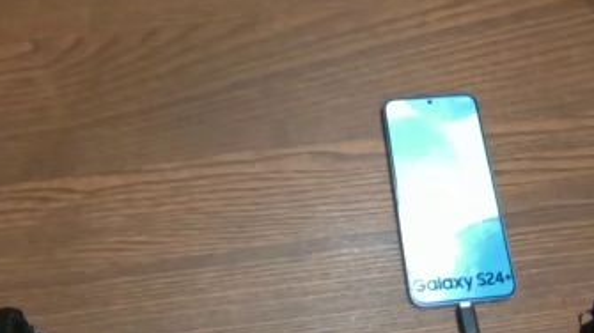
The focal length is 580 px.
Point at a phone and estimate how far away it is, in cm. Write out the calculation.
Location: (447, 206)
Endpoints: (432, 95), (464, 302)
Size in pixels = √((464 − 432)² + (302 − 95)²) = 209 px
Physical size ≈ 15.7 cm
Distance = focal length × physical size / size in pixels = 580 × 15.7 / 209 = 43.6 cm
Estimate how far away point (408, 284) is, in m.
0.401
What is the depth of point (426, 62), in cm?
47.7
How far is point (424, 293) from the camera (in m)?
0.398
